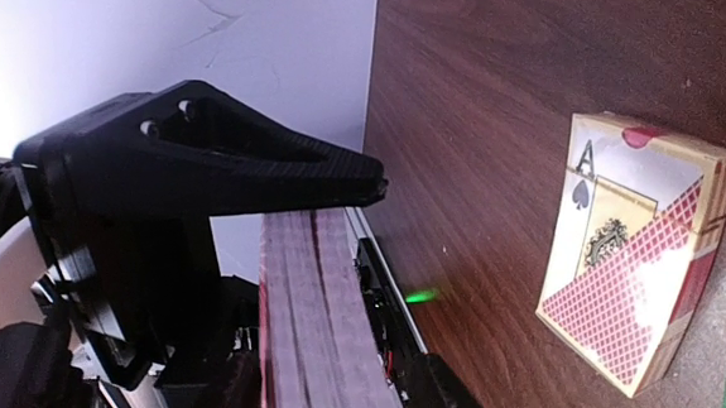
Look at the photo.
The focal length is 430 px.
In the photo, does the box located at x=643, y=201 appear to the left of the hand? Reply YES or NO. NO
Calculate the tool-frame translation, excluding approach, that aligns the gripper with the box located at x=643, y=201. Right: 100 millimeters and up: 26 millimeters
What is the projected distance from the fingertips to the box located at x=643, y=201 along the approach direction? About 34 millimeters
